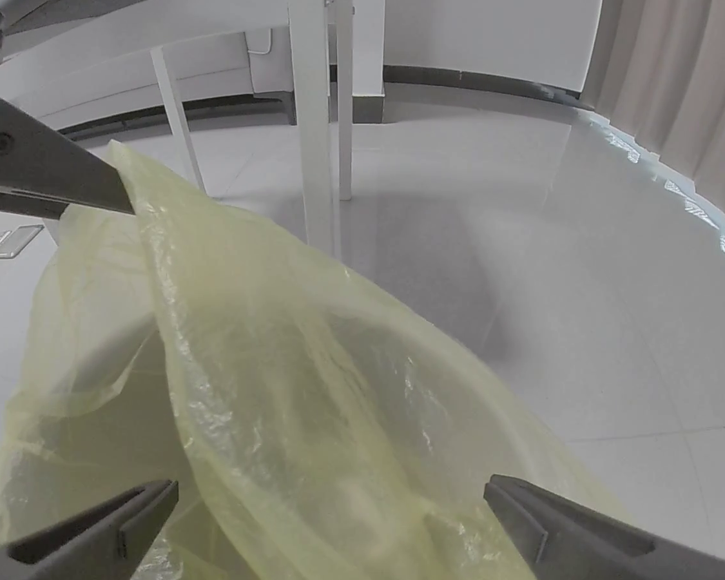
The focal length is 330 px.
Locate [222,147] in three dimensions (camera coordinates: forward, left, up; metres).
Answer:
(0.946, 0.426, 0.448)

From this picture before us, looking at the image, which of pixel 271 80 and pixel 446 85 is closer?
pixel 271 80

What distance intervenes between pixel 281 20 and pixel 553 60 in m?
1.923

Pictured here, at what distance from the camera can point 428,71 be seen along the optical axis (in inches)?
61.31

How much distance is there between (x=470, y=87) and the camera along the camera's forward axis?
5.240 ft

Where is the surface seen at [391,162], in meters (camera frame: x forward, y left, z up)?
(0.852, -0.078, 0.332)

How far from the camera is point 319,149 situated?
26.7 cm

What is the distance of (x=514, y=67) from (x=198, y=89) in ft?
4.969

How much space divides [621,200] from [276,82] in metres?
1.087

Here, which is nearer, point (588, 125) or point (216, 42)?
point (216, 42)

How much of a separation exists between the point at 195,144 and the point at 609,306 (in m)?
1.193

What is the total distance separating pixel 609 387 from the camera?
0.396 metres

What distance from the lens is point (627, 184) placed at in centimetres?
91.3

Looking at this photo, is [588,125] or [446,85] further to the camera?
[446,85]

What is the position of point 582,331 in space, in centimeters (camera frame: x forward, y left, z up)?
(46.7, -34.1, -5.8)

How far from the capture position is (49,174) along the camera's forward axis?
8.1 cm

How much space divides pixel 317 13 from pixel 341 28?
0.367m

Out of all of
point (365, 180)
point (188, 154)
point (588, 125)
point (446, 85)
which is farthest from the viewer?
point (446, 85)

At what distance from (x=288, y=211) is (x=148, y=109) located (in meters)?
1.071

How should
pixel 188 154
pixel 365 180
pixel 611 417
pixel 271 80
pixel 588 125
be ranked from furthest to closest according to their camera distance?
pixel 588 125, pixel 271 80, pixel 365 180, pixel 188 154, pixel 611 417

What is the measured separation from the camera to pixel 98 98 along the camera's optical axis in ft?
3.033

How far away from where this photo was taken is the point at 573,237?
0.650 metres

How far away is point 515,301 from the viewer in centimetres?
50.5
